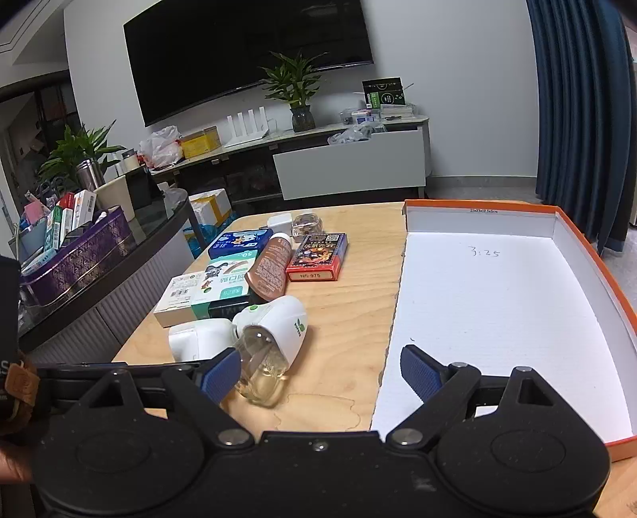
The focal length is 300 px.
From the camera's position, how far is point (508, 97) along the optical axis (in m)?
1.10

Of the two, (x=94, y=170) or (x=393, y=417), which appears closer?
(x=393, y=417)

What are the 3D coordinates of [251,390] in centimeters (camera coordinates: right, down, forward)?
(-5.6, 8.9, 22.2)

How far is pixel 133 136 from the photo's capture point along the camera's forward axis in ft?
5.05

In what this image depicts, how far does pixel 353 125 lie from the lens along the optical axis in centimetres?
111.9

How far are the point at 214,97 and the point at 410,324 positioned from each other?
5.343 ft

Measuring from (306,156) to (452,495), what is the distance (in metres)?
1.19

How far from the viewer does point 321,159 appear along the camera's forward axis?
1.10 m

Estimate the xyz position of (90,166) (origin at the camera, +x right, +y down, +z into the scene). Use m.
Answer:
(-0.574, -0.280, 0.531)

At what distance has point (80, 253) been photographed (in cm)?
36.4

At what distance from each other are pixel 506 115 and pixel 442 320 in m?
1.56

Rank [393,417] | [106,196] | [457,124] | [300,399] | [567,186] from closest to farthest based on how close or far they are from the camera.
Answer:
[393,417]
[300,399]
[106,196]
[567,186]
[457,124]

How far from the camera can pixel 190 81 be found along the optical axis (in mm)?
1260

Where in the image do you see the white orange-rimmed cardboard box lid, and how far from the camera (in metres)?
(498,311), 0.245 metres

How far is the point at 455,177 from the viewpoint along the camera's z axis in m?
1.48

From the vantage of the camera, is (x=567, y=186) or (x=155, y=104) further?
(x=155, y=104)

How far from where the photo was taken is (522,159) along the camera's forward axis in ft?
4.24

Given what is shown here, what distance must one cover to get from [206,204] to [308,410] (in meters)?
1.15
